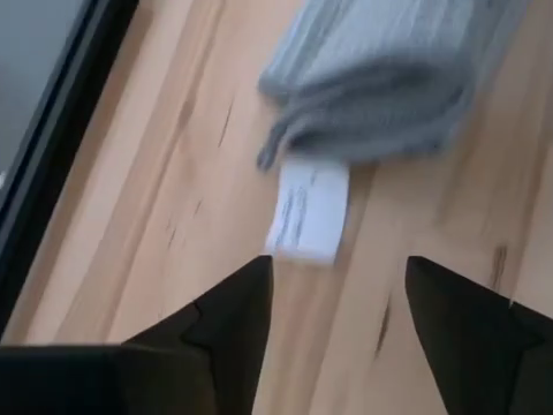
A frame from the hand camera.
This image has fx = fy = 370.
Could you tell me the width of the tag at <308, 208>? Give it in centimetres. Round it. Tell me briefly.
roughly 3 cm
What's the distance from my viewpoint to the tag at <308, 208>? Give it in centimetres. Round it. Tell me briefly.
It's roughly 18 cm from the lens.
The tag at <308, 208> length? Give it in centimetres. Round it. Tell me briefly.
Roughly 5 cm.
